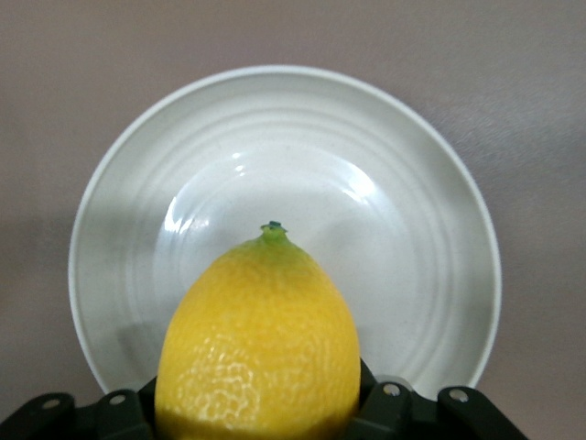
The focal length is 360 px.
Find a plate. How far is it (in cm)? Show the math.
Pixel: (403, 203)
Edges: (73, 227), (495, 234)
Size in the image = sqrt((495 - 73)^2 + (234 - 227)^2) = 422 px
Real size ≈ 20.2 cm
Distance from the camera = focal length * real size / size in the image = 360 * 20.2 / 422 = 17.2 cm
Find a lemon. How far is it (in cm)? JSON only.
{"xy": [258, 344], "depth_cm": 9.1}
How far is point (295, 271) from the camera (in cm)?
11.0
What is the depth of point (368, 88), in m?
0.161
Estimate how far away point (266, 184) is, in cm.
18.4
